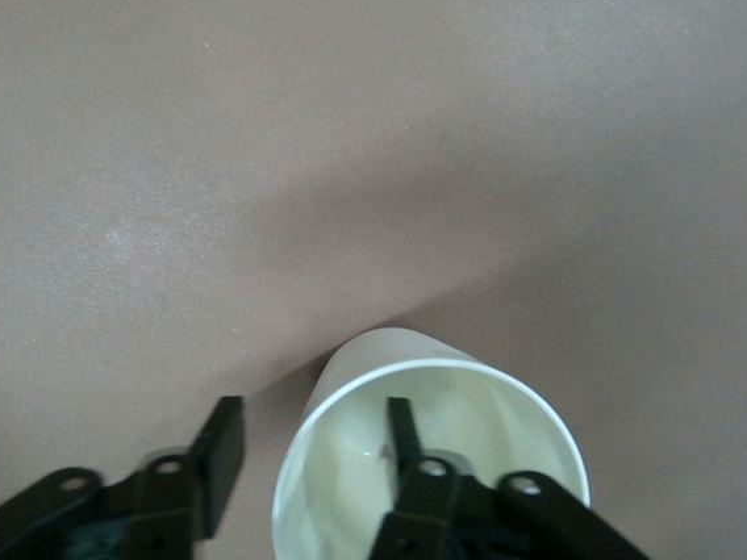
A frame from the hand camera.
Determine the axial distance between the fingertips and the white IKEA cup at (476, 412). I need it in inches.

0.9

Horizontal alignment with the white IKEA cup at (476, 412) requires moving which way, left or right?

right

